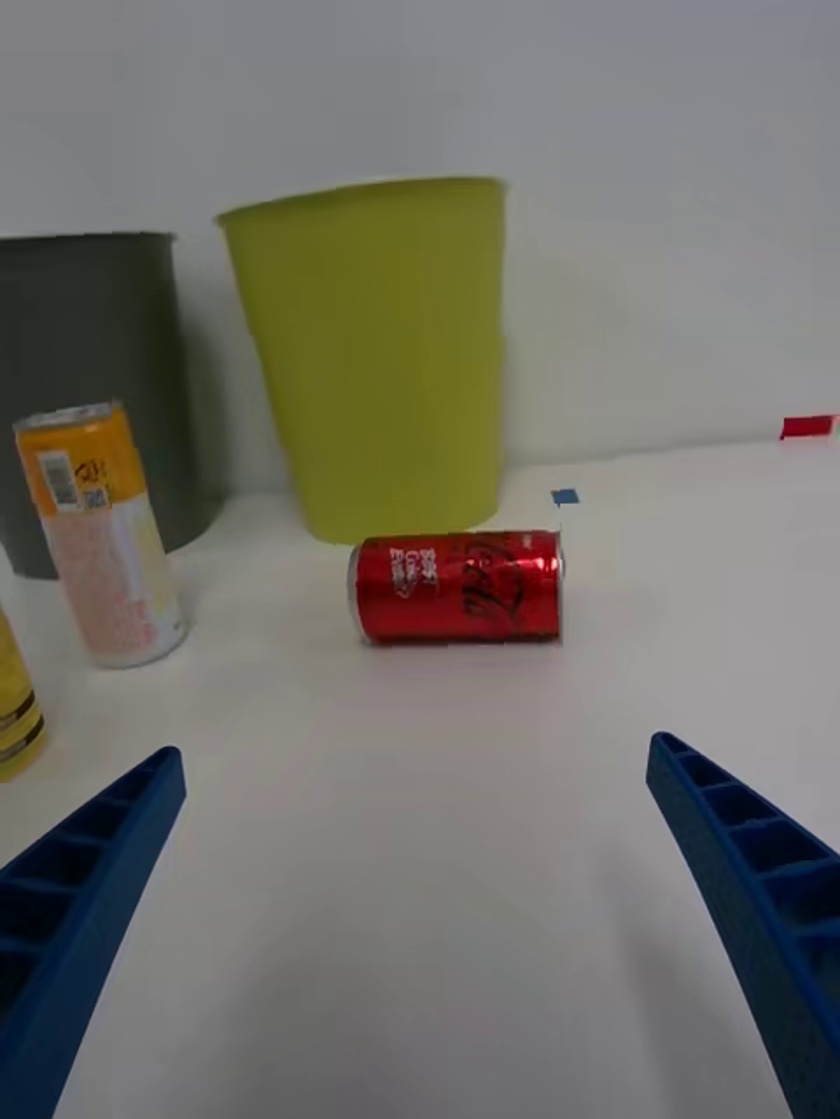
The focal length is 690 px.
the red can grip opening ... 55 mm
the red can longest visible dimension ... 102 mm
closer to viewer the light green bin vs the red can ... the red can
